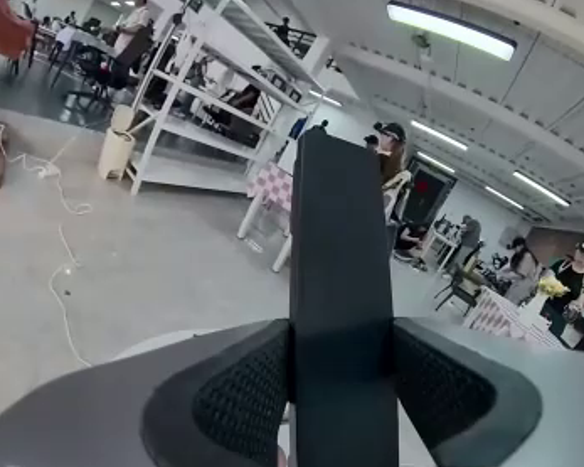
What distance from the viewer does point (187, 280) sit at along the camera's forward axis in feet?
5.280

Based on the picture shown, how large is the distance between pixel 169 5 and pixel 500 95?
28.509 ft

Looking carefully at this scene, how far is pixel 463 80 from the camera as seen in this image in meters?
2.509

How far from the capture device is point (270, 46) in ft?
7.979

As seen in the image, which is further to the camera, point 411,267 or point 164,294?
point 411,267

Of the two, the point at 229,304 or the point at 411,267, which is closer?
the point at 229,304

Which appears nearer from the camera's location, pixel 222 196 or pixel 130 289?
pixel 130 289

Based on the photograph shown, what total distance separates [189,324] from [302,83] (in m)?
3.542

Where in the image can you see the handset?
(344, 338)

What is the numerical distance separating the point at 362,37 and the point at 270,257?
11.100ft

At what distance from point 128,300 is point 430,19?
286.9 centimetres

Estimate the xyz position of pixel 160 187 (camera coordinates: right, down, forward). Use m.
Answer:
(-1.340, -0.430, 2.484)

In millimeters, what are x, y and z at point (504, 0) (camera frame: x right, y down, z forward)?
(1449, -1636, 953)

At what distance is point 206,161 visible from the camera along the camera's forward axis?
3285 millimetres

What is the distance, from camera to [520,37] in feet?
4.146

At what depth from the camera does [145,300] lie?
1.301 m

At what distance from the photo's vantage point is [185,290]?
152.5cm

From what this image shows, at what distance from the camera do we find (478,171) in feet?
13.626
